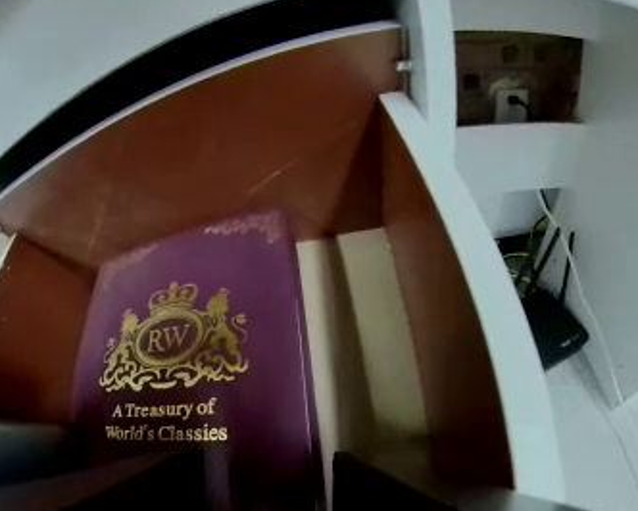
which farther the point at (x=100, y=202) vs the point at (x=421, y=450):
the point at (x=100, y=202)
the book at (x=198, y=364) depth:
12 cm
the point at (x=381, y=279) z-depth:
19 cm
